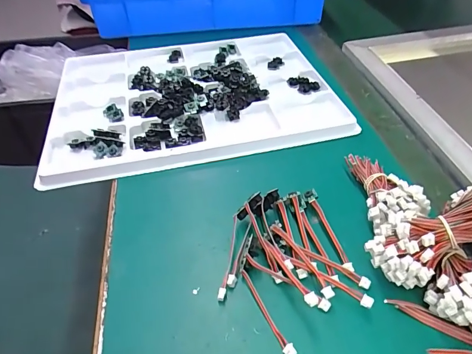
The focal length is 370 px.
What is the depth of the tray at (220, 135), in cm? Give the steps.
Endpoints: (34, 179), (360, 125)
Real size ≈ 45.5 cm
Size in pixels = √((360 - 34)² + (179 - 125)²) = 330 px
Distance from the camera = focal length × real size / size in pixels = 370 × 45.5 / 330 = 51.0 cm
